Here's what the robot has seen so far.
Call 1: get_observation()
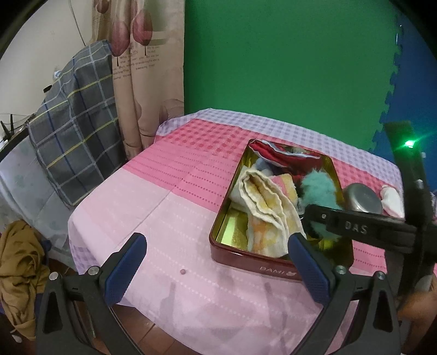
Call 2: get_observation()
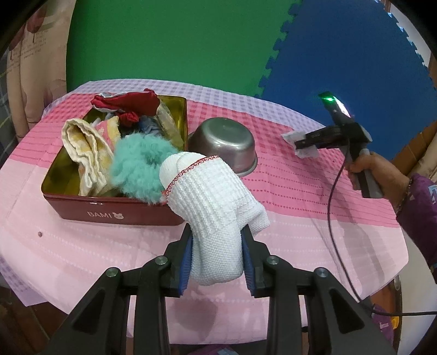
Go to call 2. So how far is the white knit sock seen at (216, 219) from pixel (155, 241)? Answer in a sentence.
The estimated distance from pixel (155, 241) to the white knit sock seen at (216, 219) is 0.106 m.
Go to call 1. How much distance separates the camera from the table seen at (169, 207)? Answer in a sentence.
Seen from the camera, the table seen at (169, 207) lies at a depth of 0.265 m.
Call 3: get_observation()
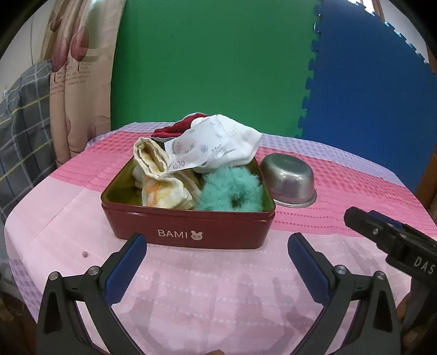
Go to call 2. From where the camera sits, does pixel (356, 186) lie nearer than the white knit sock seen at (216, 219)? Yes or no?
no
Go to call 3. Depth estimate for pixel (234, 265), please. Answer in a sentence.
The range from the camera to pixel (234, 265) is 0.150 m.
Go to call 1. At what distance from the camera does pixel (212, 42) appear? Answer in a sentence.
The distance between the lens and pixel (212, 42) is 0.447 m.
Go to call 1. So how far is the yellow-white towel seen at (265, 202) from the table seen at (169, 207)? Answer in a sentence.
The segment joining the yellow-white towel seen at (265, 202) and the table seen at (169, 207) has a length of 0.154 m.
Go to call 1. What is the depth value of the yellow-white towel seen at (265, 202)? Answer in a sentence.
The camera sees the yellow-white towel seen at (265, 202) at a depth of 0.190 m.
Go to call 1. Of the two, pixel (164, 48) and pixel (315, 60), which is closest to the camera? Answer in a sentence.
Looking at pixel (164, 48) and pixel (315, 60), what sits nearer the lens is pixel (315, 60).
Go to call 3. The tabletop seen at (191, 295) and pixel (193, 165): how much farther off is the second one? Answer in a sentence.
The depth of pixel (193, 165) minus the depth of the tabletop seen at (191, 295) comes out to 0.045 m.
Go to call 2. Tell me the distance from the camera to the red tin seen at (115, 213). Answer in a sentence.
The red tin seen at (115, 213) has a depth from the camera of 0.149 m.
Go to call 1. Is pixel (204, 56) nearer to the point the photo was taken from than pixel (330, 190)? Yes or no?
no
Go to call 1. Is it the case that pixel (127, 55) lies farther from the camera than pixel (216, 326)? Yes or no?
yes
